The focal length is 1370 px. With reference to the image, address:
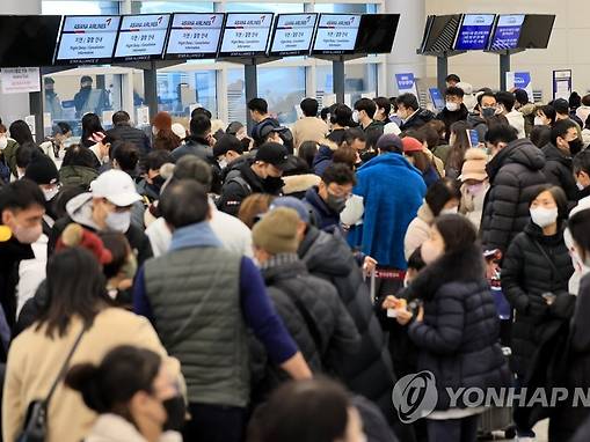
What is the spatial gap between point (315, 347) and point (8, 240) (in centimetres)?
151

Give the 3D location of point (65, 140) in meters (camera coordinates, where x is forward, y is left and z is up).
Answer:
(15.72, 2.63, 0.92)

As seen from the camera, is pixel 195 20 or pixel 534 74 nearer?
pixel 195 20

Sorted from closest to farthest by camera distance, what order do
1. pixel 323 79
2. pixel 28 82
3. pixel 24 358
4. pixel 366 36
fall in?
pixel 24 358 < pixel 28 82 < pixel 366 36 < pixel 323 79

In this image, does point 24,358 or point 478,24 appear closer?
point 24,358

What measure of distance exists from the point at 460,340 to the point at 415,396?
0.47 meters

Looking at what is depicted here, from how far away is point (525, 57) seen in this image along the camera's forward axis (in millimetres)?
26161

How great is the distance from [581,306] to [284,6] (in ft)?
58.8

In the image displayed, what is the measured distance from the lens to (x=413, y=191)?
28.7ft

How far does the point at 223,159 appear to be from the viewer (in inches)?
386

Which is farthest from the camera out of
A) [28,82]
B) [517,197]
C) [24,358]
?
[28,82]

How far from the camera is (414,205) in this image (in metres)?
8.72

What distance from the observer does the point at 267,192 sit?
7921 mm

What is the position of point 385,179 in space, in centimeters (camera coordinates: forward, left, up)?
(871, -57, 26)

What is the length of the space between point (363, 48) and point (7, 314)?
11868 mm

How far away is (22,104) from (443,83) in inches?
241

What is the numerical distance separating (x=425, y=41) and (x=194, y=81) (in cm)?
361

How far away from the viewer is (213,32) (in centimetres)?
1504

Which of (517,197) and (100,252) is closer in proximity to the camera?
(100,252)

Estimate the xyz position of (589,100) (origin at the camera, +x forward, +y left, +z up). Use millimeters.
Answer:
(16282, -3485, 1434)

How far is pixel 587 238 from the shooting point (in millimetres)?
5466

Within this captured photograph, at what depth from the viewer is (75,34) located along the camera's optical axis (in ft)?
43.8

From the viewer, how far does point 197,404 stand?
16.2 ft
